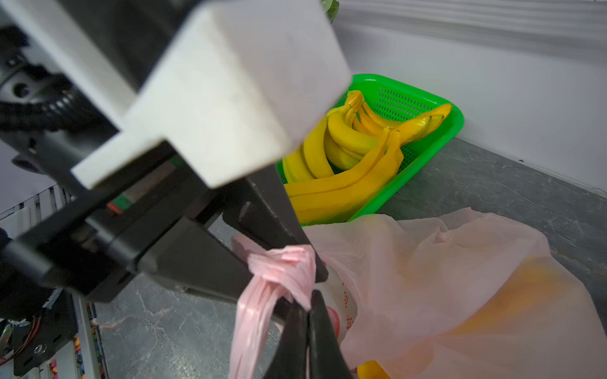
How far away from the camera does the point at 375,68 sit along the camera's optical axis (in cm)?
55.1

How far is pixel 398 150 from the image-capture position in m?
0.313

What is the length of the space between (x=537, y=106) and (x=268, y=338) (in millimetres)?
548

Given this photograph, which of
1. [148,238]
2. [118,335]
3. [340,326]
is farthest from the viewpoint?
[118,335]

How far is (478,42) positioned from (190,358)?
26.22 inches

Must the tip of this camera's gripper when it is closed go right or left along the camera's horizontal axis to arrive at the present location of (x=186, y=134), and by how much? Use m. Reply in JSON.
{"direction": "left", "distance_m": 0.025}

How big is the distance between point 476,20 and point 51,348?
0.832 meters

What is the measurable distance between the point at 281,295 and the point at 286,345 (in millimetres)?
24

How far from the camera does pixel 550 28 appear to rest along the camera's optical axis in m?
0.322

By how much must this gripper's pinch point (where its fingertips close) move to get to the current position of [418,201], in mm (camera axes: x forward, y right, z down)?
(296, 207, -21)

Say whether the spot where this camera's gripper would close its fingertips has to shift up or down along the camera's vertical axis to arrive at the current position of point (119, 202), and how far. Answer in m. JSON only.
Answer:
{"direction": "up", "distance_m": 0.045}

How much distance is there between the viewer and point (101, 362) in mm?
293

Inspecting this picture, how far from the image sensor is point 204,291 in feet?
0.275

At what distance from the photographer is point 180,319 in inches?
12.40

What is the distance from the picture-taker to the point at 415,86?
0.500 m

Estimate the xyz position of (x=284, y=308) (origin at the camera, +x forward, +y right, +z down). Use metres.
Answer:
(0.081, -0.008, 0.044)

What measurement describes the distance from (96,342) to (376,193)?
0.454 meters

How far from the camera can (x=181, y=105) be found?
4.2 cm

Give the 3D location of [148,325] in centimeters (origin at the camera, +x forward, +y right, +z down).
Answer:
(31.6, -23.3, 19.5)

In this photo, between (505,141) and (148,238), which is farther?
(505,141)

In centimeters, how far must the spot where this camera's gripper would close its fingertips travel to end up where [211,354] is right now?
27.9

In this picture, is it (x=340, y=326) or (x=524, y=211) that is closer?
(x=340, y=326)

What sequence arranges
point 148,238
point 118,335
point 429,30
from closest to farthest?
point 148,238
point 118,335
point 429,30

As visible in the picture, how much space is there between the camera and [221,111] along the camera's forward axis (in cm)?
4.0

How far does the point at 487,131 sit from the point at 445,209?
21.0cm

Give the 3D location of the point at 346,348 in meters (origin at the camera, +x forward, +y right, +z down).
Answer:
(0.185, 0.036, 0.133)

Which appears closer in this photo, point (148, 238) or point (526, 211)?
point (148, 238)
